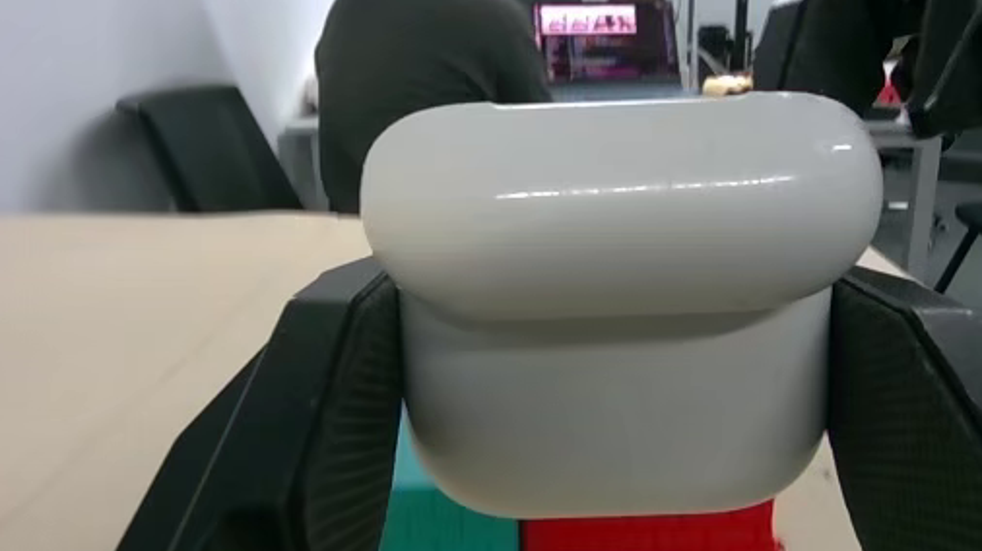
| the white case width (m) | 0.048 |
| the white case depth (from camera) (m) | 0.077 |
